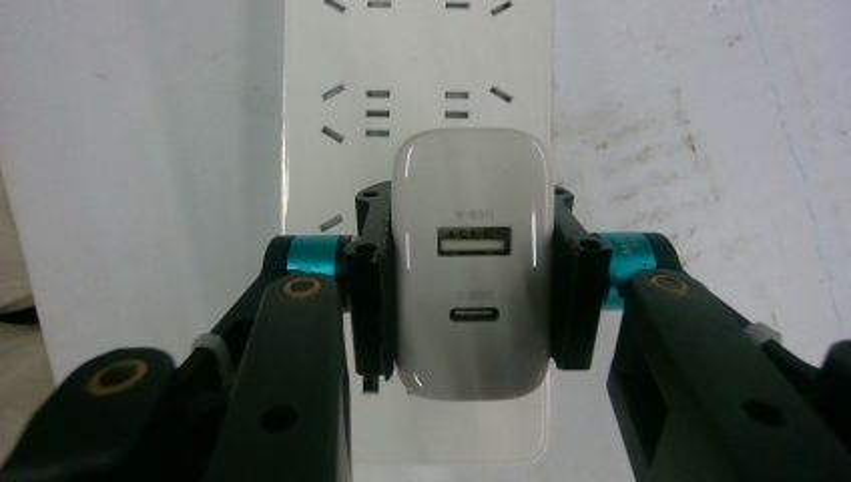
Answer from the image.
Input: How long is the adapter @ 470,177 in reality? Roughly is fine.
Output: Best guess, 59 millimetres.
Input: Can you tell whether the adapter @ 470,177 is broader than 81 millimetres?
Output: No
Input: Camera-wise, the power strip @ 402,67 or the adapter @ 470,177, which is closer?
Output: The adapter, it seems.
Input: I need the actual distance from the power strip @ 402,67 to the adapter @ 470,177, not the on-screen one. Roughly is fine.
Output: Estimated: 65 millimetres.
